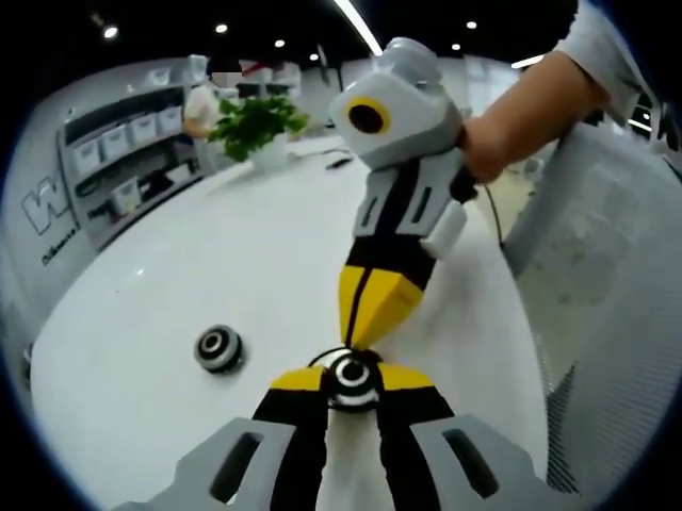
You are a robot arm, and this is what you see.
How far off is the point at (223, 350) from whoever took this picture (centimetres)?

around 14.2 cm

Which has the lower depth value, the point at (470, 99) or the point at (432, 372)?

the point at (432, 372)

What's the camera's distance to the point at (388, 158) (centimetres)?

around 14.4 cm

